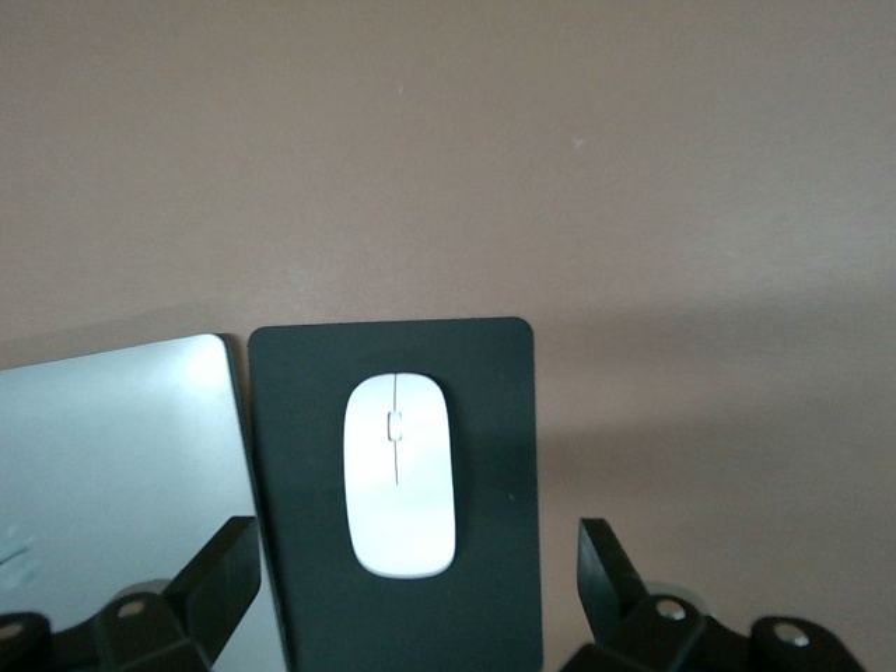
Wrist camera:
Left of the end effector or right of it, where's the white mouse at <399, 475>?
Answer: left
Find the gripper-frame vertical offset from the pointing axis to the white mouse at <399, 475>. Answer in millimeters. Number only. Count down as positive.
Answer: 21
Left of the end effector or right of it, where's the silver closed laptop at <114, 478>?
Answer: left
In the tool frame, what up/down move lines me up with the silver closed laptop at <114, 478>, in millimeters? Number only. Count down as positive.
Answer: 28
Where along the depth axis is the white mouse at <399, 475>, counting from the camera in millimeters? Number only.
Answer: 294
